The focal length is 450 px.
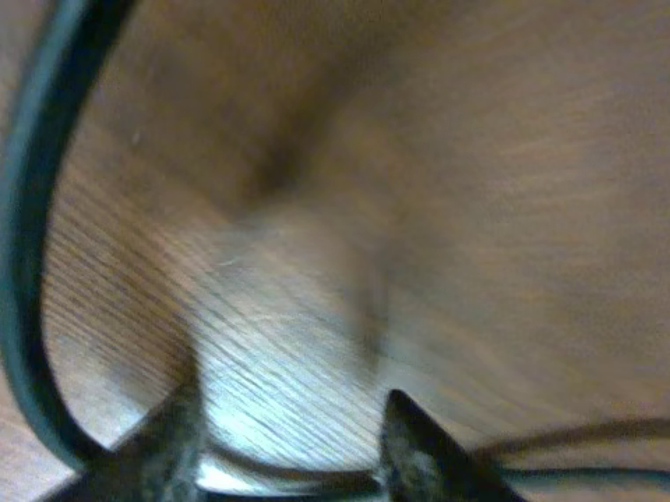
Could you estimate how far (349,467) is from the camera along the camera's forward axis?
0.117 m

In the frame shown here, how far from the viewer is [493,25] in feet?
0.277

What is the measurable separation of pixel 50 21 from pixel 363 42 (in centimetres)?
5.1

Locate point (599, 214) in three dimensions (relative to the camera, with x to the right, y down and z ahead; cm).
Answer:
(5.9, -0.8, 10.6)

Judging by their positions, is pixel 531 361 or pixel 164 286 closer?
pixel 164 286

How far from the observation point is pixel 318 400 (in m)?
0.106

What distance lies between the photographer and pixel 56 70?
69 millimetres

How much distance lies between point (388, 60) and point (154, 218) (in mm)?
51

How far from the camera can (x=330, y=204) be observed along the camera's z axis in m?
0.089

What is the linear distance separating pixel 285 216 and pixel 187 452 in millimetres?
50

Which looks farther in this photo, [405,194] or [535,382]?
[535,382]

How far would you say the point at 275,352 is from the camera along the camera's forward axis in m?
0.098

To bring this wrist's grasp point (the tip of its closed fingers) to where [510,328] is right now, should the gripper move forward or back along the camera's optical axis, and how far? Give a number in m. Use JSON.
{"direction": "forward", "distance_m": 0.017}

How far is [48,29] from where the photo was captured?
0.067 meters

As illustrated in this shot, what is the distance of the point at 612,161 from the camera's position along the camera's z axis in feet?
0.334

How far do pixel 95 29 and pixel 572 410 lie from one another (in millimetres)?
143

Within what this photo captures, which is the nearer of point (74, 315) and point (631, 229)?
point (74, 315)

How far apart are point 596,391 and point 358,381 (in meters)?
0.070

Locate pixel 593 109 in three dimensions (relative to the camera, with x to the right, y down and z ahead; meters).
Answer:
(0.052, -0.029, 0.096)

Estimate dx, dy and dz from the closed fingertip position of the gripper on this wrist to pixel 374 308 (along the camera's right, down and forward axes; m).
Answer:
(0.017, -0.021, 0.006)

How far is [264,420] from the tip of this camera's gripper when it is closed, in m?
0.014

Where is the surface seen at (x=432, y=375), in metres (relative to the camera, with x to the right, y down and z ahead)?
(0.023, 0.030, 0.112)

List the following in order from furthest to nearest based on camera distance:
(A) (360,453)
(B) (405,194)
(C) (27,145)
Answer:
(A) (360,453)
(B) (405,194)
(C) (27,145)

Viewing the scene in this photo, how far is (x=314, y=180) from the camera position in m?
0.086

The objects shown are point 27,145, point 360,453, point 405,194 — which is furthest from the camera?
point 360,453

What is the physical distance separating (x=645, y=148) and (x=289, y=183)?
0.078 metres

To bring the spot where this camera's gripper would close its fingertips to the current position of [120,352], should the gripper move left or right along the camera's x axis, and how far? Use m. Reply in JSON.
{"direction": "left", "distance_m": 0.035}
